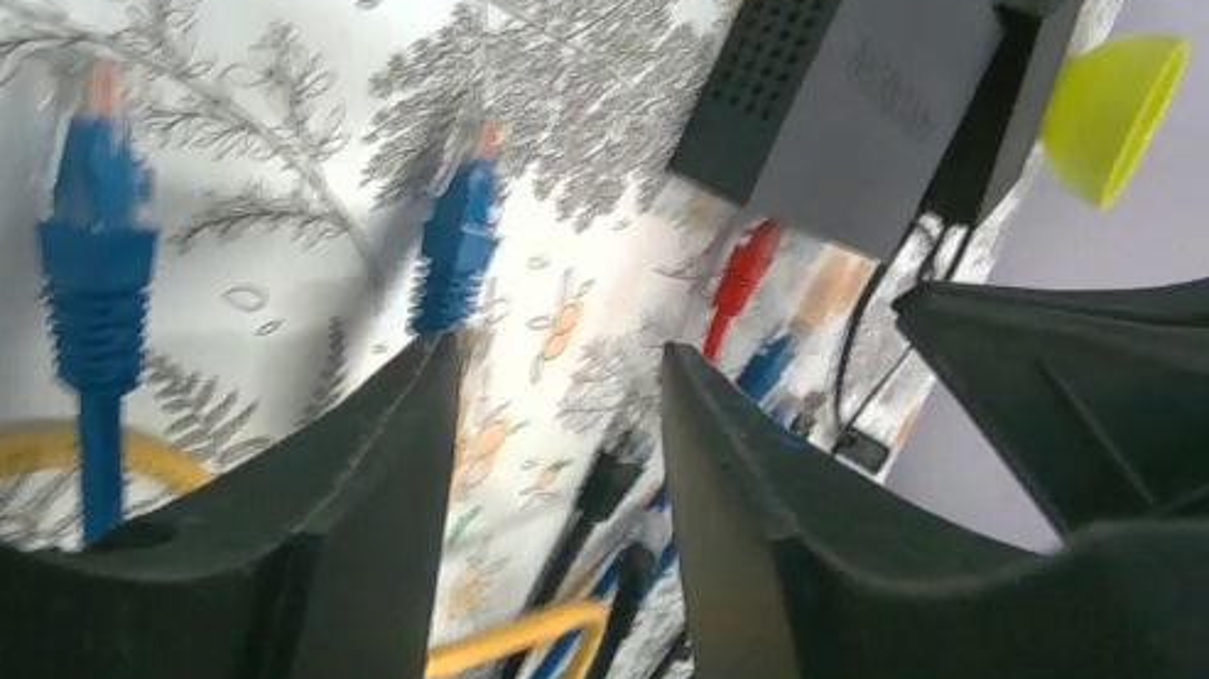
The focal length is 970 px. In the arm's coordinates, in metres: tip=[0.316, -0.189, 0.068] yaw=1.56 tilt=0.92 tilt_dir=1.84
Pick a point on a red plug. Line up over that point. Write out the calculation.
Red plug: pixel (749, 261)
Where the gripper would land: (342, 242)
Error right in the image: about 0.133 m
Error up in the image: about -0.079 m
Image right, in the arm's axes = (cos(yaw), sin(yaw)) = (cos(1.56), sin(1.56)) = (0.011, 1.000)
Image up, in the arm's axes = (-sin(yaw), cos(yaw)) = (-1.000, 0.011)
Move = error right * image right + error up * image up = 0.133 * (0.011, 1.000) + (-0.079) * (-1.000, 0.011) = (0.080, 0.132) m
Target = tip + move = (0.316, -0.189) + (0.080, 0.132) = (0.396, -0.057) m
Length of the move = sqrt(0.080^2 + 0.132^2) = 0.154 m
Lined up already (within 0.02 m)? 0.154 >= 0.02, so no
